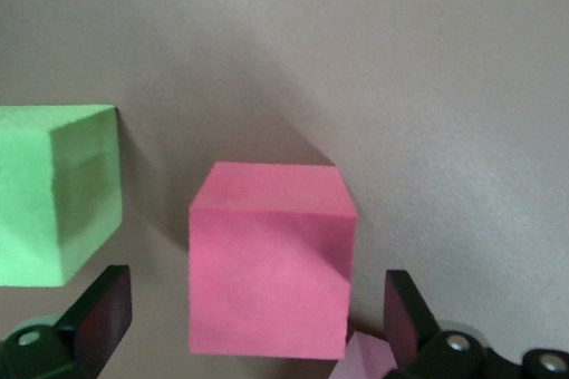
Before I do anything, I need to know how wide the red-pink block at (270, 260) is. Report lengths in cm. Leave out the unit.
5.9
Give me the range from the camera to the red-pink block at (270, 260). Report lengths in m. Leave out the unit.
0.155
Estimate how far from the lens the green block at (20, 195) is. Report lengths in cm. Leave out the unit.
15.2
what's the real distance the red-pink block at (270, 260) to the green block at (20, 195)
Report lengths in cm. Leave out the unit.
9.2
